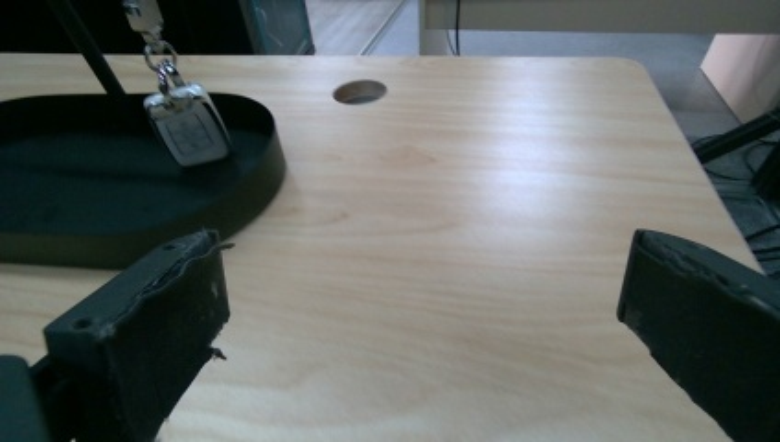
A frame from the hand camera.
1. Does the key fob fit in 8.5 centimeters of space side to side? Answer yes or no.
Yes
